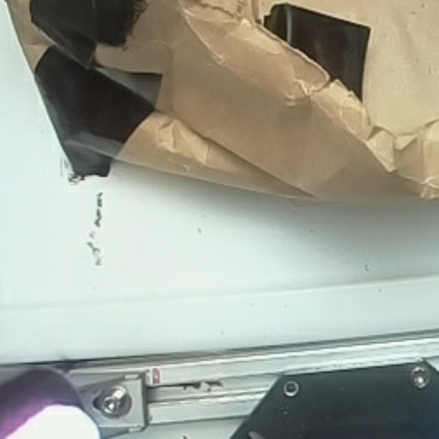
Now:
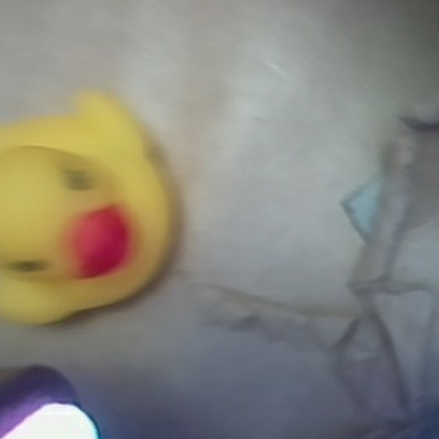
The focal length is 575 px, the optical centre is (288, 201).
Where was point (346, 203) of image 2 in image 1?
out of view
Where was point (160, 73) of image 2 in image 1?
out of view
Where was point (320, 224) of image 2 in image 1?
out of view
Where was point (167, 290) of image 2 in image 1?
out of view
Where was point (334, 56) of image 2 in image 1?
out of view
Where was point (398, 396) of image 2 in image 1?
out of view
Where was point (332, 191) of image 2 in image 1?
out of view
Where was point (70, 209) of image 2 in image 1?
out of view
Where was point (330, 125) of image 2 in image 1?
out of view
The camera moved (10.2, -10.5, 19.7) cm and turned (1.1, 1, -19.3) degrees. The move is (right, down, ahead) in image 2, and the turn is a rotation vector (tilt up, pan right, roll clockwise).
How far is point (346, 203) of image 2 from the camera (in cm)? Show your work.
Match in image 1: out of view, so can't triangulate
Estimated depth ≈ 9.5 cm
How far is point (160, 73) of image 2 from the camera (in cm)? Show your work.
Match in image 1: out of view, so can't triangulate
Estimated depth ≈ 9.6 cm
